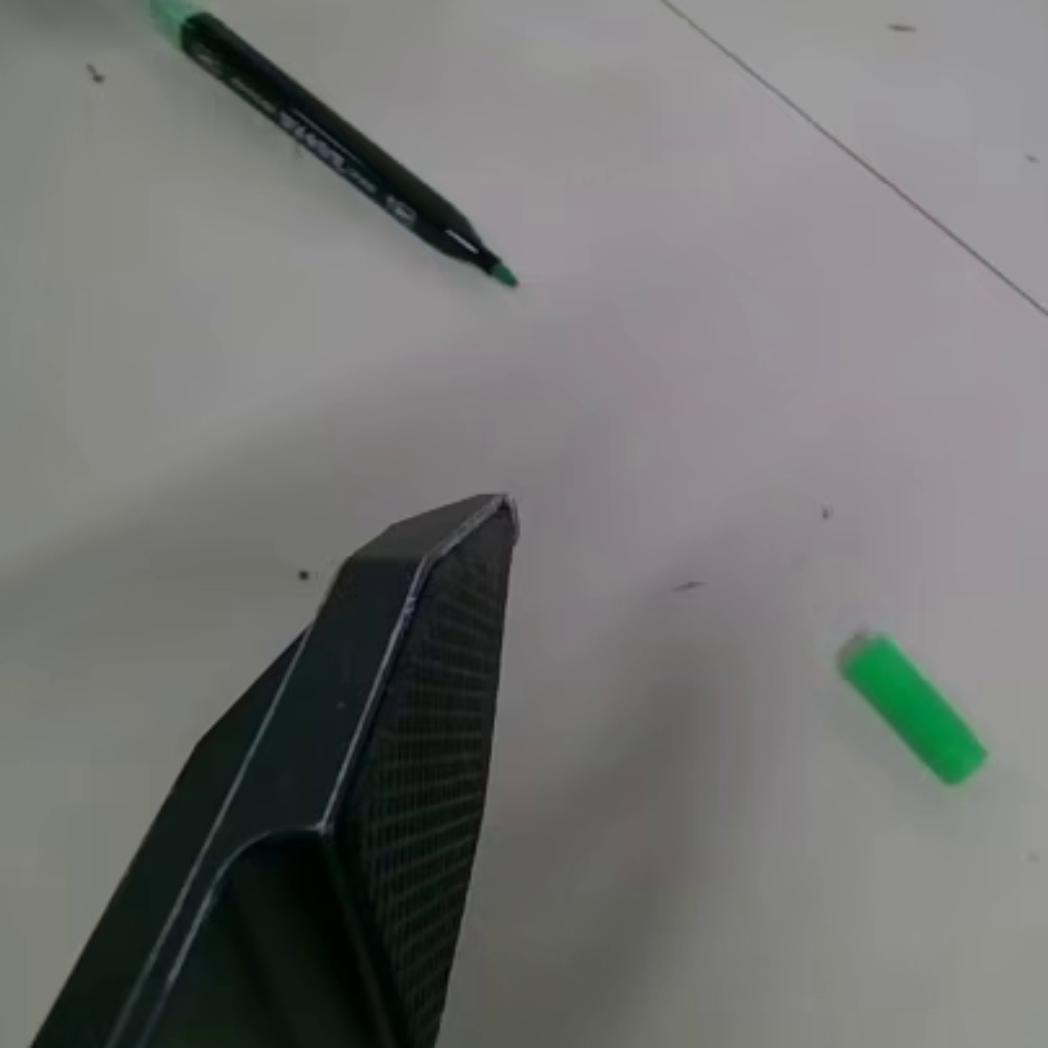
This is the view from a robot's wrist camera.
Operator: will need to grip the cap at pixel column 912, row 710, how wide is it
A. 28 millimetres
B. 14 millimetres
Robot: B
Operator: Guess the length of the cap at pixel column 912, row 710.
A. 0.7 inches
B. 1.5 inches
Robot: B
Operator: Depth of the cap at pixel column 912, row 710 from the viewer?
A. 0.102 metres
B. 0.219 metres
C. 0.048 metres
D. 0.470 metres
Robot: B
